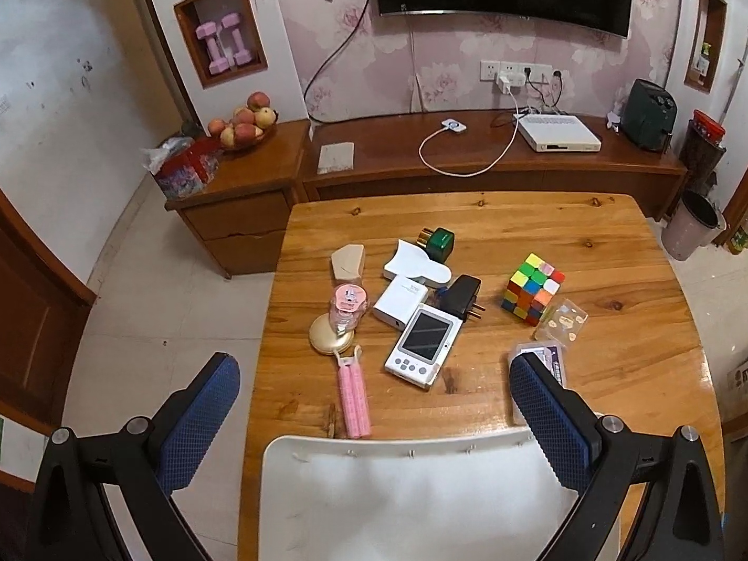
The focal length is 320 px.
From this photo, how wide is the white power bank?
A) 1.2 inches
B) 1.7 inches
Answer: B) 1.7 inches
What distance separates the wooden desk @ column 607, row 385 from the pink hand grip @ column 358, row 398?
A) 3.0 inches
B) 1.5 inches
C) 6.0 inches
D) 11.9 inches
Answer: D) 11.9 inches
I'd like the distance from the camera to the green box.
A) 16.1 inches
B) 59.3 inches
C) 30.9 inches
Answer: A) 16.1 inches
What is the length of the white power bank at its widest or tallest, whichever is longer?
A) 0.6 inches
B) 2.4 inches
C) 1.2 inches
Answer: B) 2.4 inches
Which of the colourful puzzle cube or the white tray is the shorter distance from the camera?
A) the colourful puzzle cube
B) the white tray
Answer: B) the white tray
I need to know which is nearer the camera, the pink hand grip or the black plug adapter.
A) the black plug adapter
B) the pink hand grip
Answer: B) the pink hand grip
